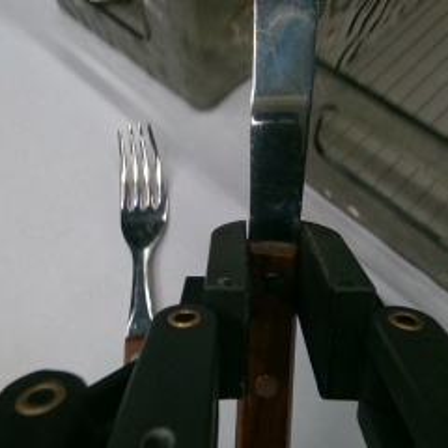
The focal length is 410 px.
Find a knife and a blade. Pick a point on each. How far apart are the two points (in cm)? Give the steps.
Knife: at (277, 47), depth ≈ 8.1 cm
Blade: at (284, 126), depth ≈ 8.4 cm
Gap across the image ≈ 1.5 cm
Depth gap = 8.4 − 8.1 = 0.3 cm
Straight-line distance = √(gap across the image² + depth gap²) = √(1.5² + 0.3²) = 1.5 cm
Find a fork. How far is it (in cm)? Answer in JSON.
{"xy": [144, 193], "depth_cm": 20.9}
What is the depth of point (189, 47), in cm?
19.2
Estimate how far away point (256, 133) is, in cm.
8.5
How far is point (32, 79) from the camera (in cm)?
25.1
